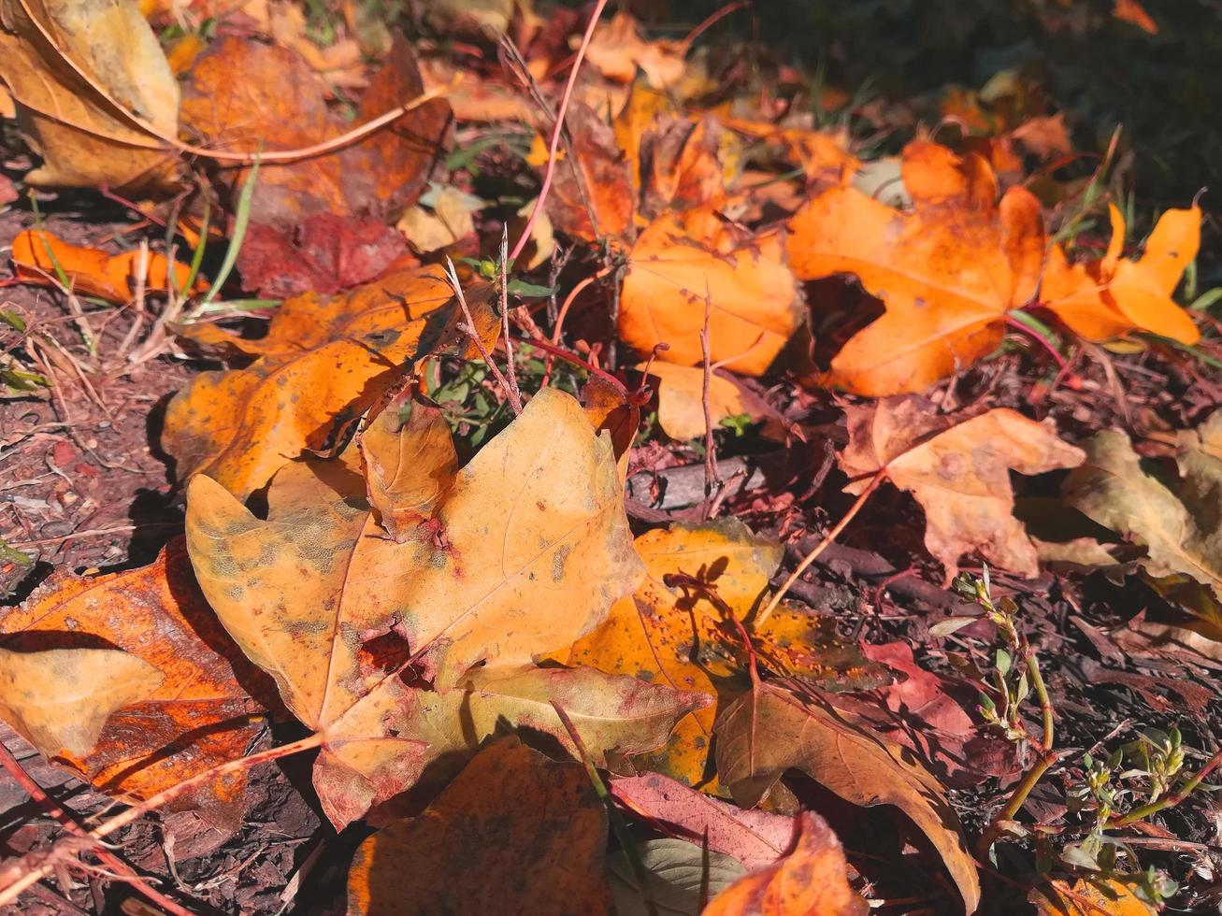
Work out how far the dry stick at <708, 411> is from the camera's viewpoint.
roughly 25.5 centimetres
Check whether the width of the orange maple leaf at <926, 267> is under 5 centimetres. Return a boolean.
false
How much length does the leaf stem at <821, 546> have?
roughly 4.8 centimetres
